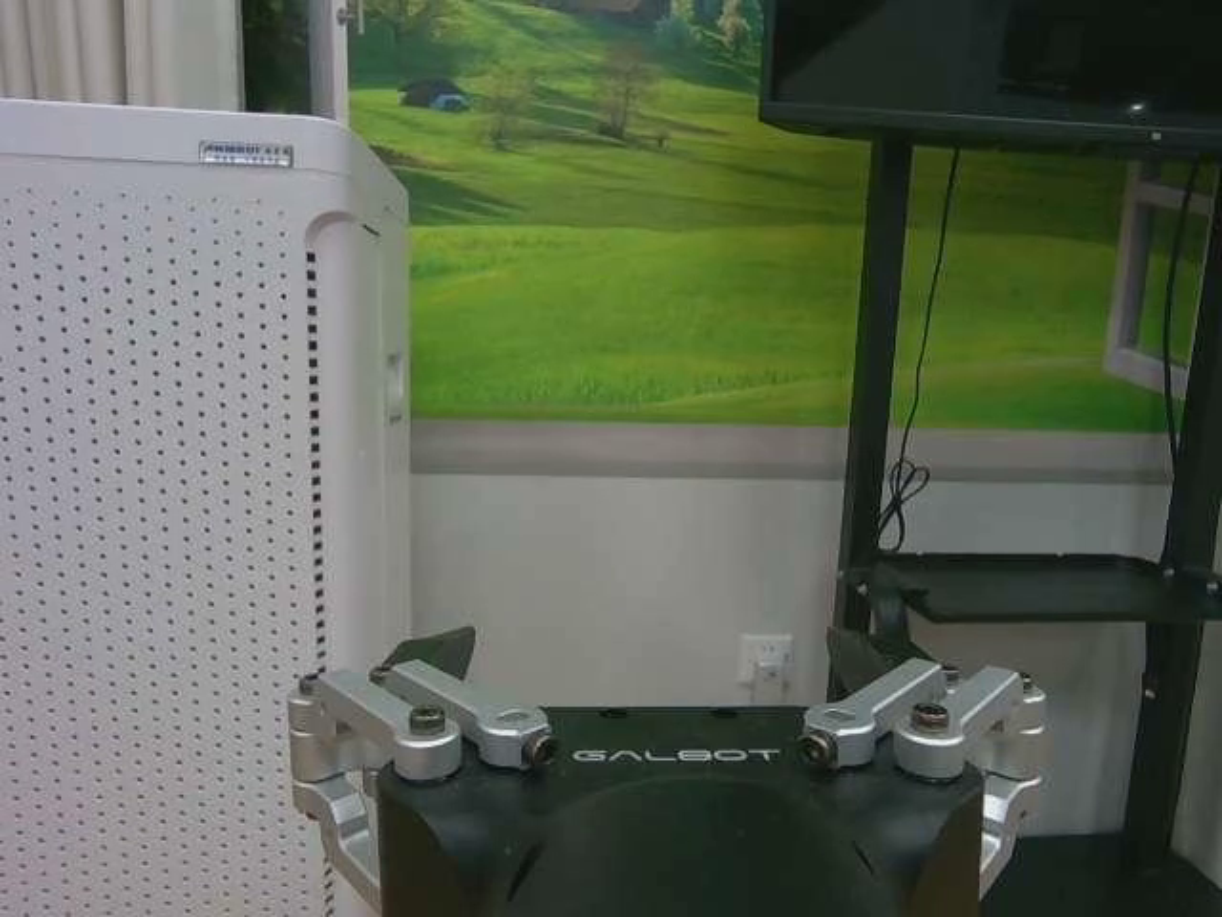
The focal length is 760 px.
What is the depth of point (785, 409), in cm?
117.3
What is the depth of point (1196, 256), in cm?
116.2
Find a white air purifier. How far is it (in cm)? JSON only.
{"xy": [205, 281], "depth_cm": 59.3}
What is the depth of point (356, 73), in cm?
106.3
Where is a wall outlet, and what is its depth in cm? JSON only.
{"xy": [757, 648], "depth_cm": 122.6}
